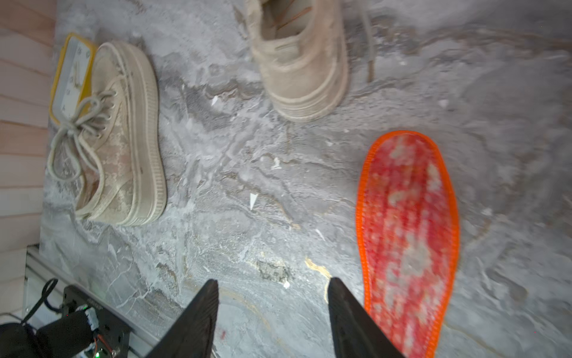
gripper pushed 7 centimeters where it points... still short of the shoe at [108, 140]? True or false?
true
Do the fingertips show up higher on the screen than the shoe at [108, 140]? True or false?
false
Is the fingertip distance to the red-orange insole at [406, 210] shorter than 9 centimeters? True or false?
false
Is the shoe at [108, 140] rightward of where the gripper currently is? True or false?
false
